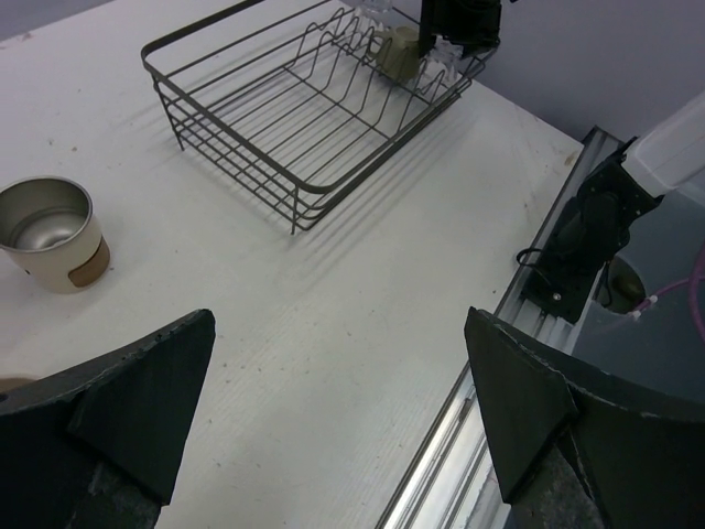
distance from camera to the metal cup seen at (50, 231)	39.0 cm.
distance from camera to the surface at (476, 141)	63.9 cm.
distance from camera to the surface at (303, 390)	39.8 cm.
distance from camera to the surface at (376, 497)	36.6 cm.
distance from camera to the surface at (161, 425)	11.3 cm.
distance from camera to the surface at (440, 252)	51.6 cm.
